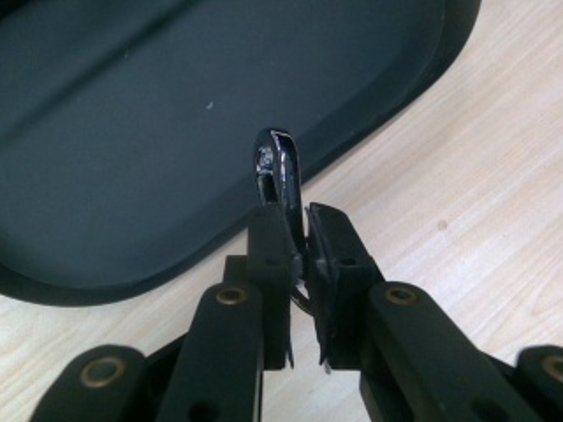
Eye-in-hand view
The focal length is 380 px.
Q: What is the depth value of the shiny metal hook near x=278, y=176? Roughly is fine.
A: The shiny metal hook near x=278, y=176 sits about 4 in away.
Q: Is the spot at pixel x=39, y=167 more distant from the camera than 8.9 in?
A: no
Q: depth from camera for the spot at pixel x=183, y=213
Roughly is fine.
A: Somewhere near 8 in.
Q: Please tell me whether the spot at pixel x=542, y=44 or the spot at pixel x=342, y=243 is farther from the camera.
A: I'd go with the spot at pixel x=542, y=44.
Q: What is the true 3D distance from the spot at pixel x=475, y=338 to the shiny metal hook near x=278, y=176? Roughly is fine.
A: About 8 in, straight-line.
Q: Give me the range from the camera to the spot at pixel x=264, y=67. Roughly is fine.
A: That's 8 in.
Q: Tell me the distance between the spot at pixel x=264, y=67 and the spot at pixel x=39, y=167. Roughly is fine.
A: The distance is about 5 in.
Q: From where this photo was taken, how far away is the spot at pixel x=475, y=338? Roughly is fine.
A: About 9 in from the camera.
